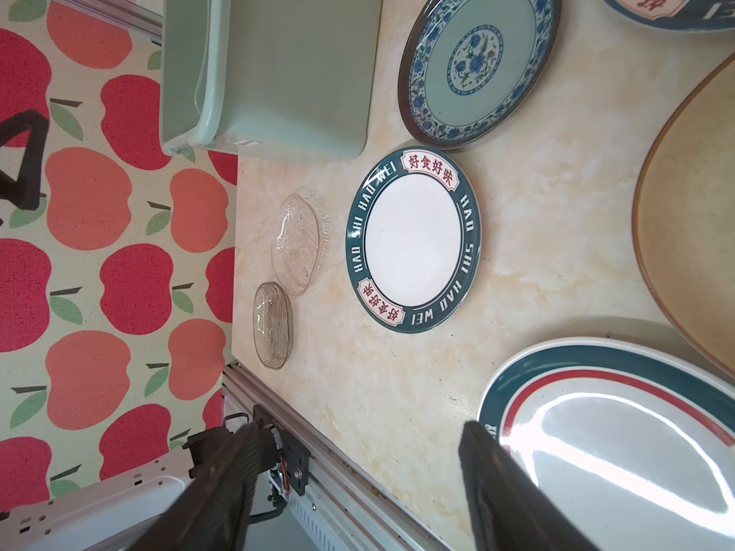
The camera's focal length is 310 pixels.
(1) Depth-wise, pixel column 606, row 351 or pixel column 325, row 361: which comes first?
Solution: Pixel column 606, row 351
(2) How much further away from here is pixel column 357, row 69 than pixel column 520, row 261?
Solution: 0.096 m
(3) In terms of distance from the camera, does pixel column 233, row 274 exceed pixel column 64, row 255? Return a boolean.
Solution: True
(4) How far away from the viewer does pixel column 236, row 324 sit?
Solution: 0.726 m
